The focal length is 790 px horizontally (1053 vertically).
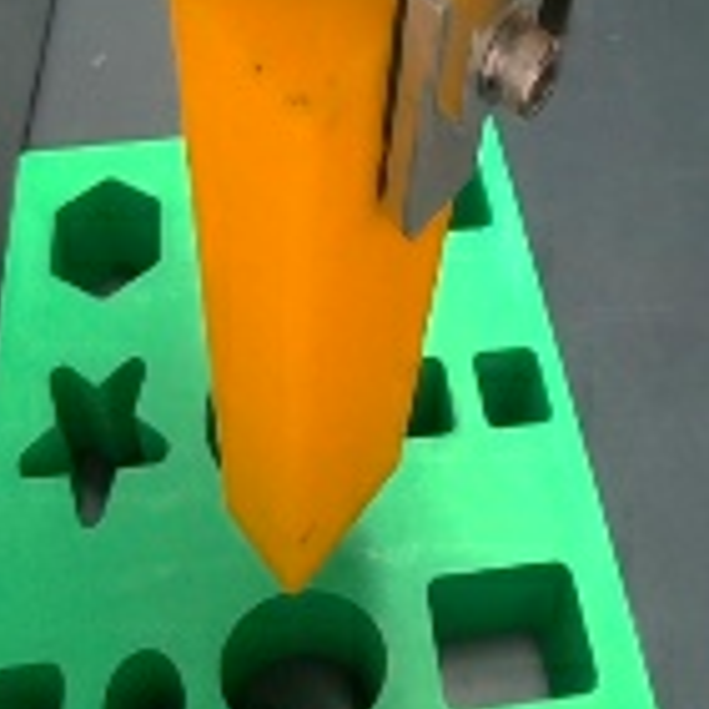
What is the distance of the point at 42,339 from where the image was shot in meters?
0.315

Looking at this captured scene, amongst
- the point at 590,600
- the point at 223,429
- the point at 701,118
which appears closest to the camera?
the point at 223,429

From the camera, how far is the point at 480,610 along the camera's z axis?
309 mm

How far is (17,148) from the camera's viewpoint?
414mm

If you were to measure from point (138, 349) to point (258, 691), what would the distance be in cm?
11.1

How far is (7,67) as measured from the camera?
0.426 metres

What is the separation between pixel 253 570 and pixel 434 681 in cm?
6.7

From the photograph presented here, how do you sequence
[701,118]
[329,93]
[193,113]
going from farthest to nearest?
[701,118] > [193,113] > [329,93]

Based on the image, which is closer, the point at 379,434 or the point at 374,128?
the point at 374,128

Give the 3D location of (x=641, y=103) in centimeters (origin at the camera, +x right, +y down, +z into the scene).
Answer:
(17.1, -11.3, 47.6)

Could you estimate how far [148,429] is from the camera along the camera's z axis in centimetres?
30.4

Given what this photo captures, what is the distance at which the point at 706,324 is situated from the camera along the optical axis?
406mm

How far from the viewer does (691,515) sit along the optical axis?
1.178 ft

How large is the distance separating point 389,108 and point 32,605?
20.5 centimetres

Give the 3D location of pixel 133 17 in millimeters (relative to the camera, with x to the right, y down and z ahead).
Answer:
(-142, -162, 484)

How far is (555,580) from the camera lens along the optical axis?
300 mm

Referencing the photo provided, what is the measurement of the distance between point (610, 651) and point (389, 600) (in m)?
0.075

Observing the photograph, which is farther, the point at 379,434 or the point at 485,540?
the point at 485,540

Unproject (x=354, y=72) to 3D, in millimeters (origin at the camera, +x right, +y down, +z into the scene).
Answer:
(0, -32, 118)

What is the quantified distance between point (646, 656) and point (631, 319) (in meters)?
0.129

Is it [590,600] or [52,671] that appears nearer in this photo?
[52,671]

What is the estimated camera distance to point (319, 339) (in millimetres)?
155

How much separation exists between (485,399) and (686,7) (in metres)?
0.297
